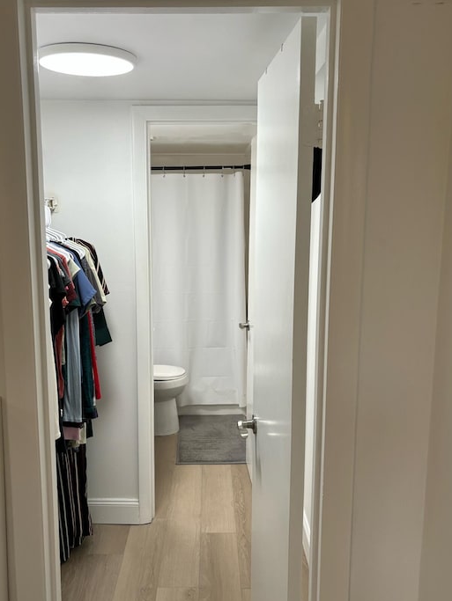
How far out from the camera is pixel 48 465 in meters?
1.18

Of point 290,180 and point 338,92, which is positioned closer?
point 338,92

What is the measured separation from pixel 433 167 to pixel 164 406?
315 cm

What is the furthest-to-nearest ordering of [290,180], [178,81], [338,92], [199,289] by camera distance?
[199,289] > [178,81] > [290,180] > [338,92]

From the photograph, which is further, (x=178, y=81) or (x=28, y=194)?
(x=178, y=81)

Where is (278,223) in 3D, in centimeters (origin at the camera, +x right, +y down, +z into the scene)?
(14, -21, 139)

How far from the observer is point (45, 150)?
240 centimetres

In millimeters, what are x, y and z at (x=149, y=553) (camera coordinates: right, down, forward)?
(-369, 1219, 2444)

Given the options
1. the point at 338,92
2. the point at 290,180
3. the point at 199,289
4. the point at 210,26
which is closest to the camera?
the point at 338,92

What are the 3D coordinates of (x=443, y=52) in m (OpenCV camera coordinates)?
(0.43, -0.49, 1.04)

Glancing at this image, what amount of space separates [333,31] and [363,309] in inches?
22.5

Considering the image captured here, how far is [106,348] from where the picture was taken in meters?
2.55

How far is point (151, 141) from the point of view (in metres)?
3.83

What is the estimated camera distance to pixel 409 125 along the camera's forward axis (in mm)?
1059

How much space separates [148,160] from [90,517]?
1809mm

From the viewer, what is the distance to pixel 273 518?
1448 millimetres

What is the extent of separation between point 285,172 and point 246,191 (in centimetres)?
290

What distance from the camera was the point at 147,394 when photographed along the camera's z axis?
260 centimetres

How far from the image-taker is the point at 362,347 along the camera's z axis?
3.64 feet

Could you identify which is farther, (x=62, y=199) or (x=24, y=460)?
(x=62, y=199)

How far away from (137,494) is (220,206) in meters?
2.30

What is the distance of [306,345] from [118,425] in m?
1.65

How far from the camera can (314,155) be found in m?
1.35
